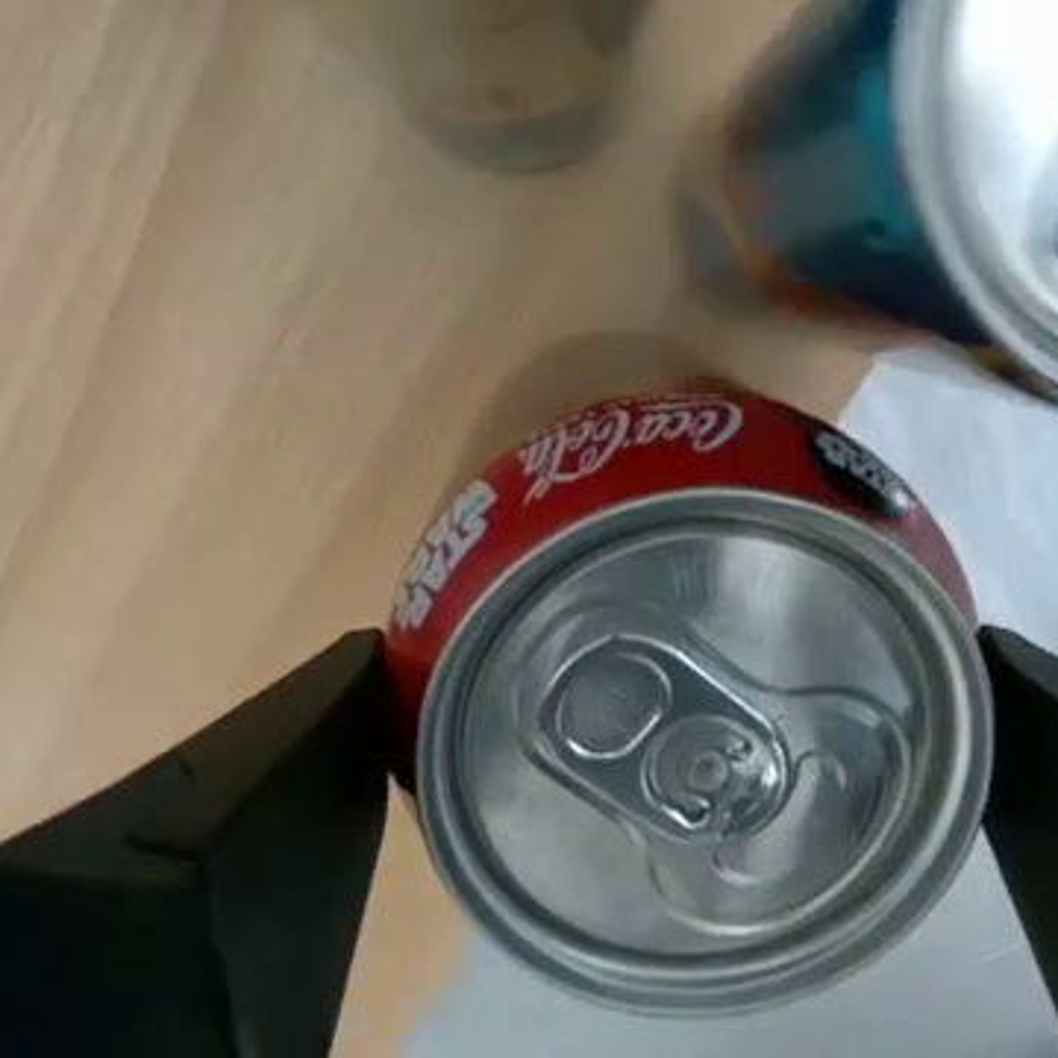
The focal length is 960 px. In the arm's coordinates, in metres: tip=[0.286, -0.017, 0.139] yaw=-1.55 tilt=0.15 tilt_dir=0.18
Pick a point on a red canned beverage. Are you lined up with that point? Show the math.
Red canned beverage: at (692, 680)
Spot straight below the gripper: (693, 691)
Offset right in the image ~ -0.002 m
Offset up in the image ~ 0.009 m
Image right, in the arm's axes = (cos(yaw), sin(yaw)) = (cos(-1.55), sin(-1.55)) = (0.021, -1.000)
Image up, in the arm's axes = (-sin(yaw), cos(yaw)) = (1.000, 0.021)
Move = offset right * image right + offset up * image up = -0.002 * (0.021, -1.000) + 0.009 * (1.000, 0.021) = (0.009, 0.002) m
New position = tip + move = (0.286, -0.017) + (0.009, 0.002) = (0.295, -0.015) m
Distance to move = sqrt(0.009**2 + 0.002**2) = 0.009 m
Lined up (within 0.02 m)? 0.009 < 0.02, so yes
